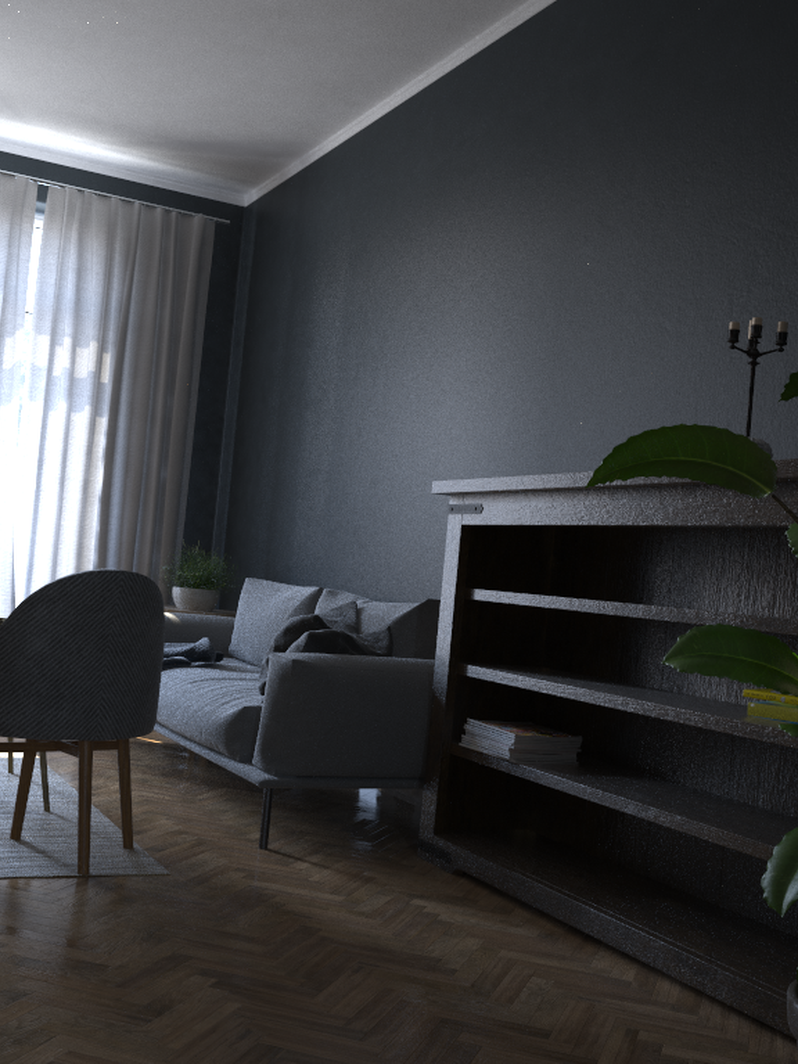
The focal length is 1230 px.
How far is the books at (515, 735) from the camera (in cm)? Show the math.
Edge pixels: (465, 734), (581, 738)
True size ≈ 34.2 cm
Apparent size = √((581 − 465)² + (738 − 734)²) = 116 px
Distance = focal length × true size ÷ apparent size = 1230 × 34.2 ÷ 116 = 362.6 cm
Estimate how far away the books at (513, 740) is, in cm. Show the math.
Edge pixels: (466, 735), (581, 741)
True size ≈ 33.9 cm
Apparent size = √((581 − 466)² + (741 − 735)²) = 115 px
Distance = focal length × true size ÷ apparent size = 1230 × 33.9 ÷ 115 = 362.6 cm
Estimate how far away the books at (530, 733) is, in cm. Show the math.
Edge pixels: (464, 731), (581, 740)
True size ≈ 34.3 cm
Apparent size = √((581 − 464)² + (740 − 731)²) = 117 px
Distance = focal length × true size ÷ apparent size = 1230 × 34.3 ÷ 117 = 360.6 cm
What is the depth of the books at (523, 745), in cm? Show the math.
Edge pixels: (462, 737), (581, 742)
True size ≈ 34.9 cm
Apparent size = √((581 − 462)² + (742 − 737)²) = 119 px
Distance = focal length × true size ÷ apparent size = 1230 × 34.9 ÷ 119 = 360.7 cm
